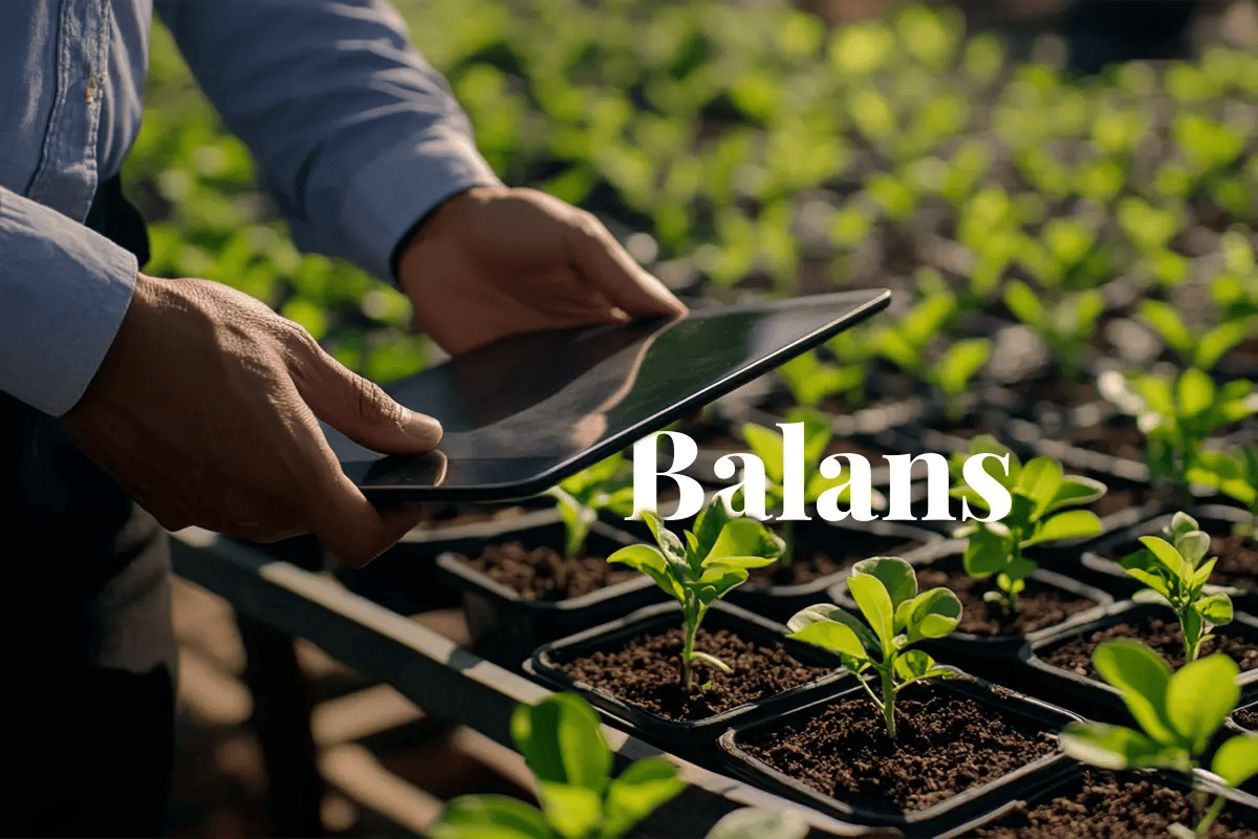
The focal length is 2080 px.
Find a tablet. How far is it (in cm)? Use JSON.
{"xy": [584, 395], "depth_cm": 79.4}
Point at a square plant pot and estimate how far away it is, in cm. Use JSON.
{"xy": [659, 674], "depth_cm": 81.0}
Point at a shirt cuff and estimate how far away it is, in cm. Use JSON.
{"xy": [408, 191], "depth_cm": 94.5}
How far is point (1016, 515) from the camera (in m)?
0.815
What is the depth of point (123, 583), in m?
0.907
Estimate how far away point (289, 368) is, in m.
0.733
